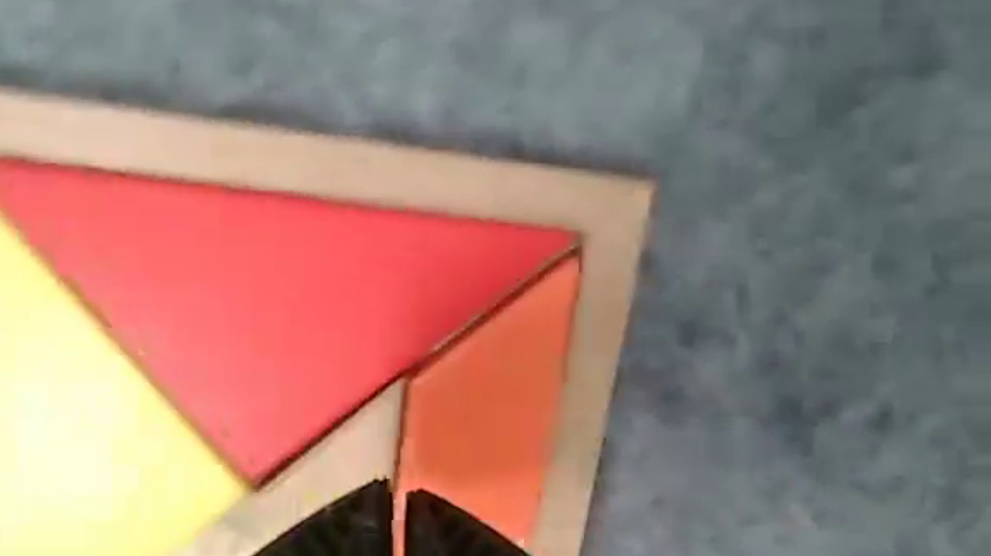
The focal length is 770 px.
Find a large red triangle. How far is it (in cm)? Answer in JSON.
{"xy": [287, 297], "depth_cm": 12.6}
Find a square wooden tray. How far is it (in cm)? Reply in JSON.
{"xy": [612, 314], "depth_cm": 13.0}
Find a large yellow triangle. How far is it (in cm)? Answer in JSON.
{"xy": [47, 433], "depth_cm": 13.2}
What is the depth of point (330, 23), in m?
0.125
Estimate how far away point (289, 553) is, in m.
0.110
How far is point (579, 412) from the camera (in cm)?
13.4
